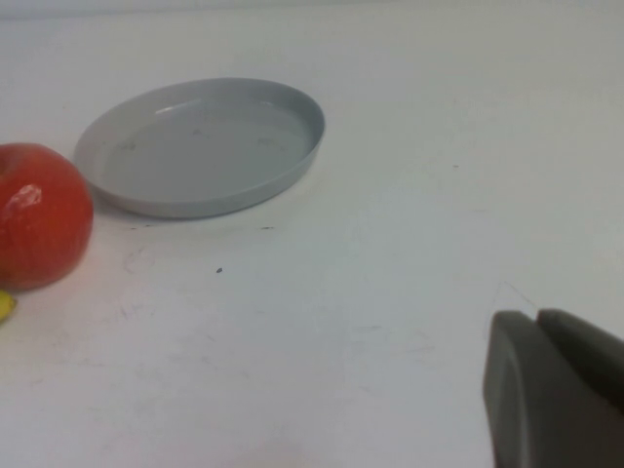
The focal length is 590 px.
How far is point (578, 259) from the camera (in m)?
0.335
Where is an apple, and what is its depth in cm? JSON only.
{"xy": [39, 215], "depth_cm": 31.2}
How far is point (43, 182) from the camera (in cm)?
31.7
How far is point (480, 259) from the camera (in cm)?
33.9
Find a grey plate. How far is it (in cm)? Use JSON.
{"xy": [206, 141], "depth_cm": 45.8}
